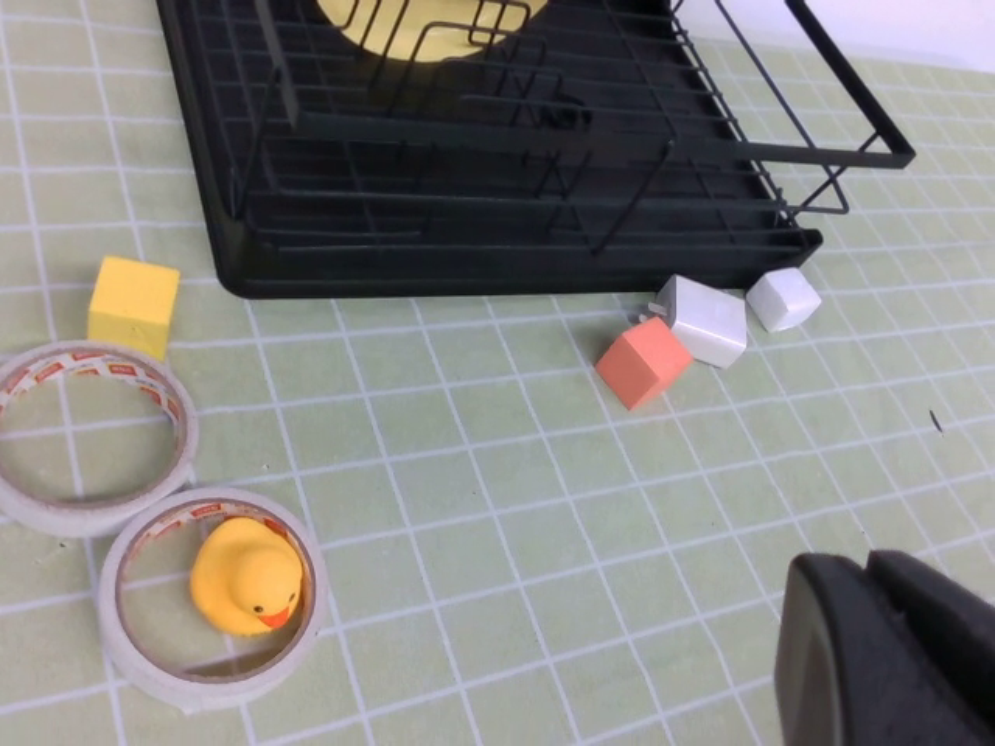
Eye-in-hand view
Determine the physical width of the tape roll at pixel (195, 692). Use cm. 9.3
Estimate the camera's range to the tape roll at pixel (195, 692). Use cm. 37.6
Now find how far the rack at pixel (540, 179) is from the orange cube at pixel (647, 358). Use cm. 16.8
